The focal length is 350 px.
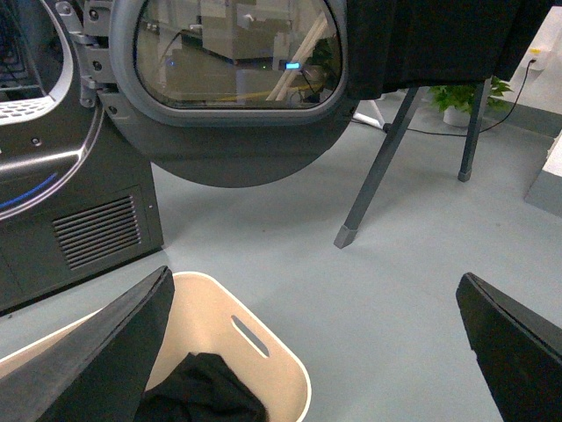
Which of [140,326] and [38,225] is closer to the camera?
[140,326]

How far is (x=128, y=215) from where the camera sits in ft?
2.625

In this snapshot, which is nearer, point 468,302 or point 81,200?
point 468,302

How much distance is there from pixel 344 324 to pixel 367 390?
0.152m

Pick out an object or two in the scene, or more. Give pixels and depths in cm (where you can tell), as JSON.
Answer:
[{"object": "dark cloth", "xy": [206, 390], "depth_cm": 49.0}, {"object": "beige hamper", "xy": [264, 370]}, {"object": "dark grey dryer", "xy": [53, 202], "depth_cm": 69.7}]

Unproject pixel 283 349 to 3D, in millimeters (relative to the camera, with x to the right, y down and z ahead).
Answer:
(3, 154, 403)

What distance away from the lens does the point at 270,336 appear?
16.22 inches

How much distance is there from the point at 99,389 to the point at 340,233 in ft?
3.146

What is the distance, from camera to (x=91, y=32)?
0.524m

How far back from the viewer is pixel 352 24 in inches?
24.14

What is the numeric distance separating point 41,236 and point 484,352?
825 mm

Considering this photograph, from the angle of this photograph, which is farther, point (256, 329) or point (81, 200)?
point (81, 200)

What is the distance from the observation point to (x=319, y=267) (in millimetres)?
900

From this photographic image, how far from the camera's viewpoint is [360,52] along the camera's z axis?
61.9 cm

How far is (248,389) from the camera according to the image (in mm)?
485

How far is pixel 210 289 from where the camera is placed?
0.484 m

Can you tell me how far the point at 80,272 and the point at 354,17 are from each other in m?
0.775

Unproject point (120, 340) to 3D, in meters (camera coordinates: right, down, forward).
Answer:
(-0.033, 0.026, 0.073)
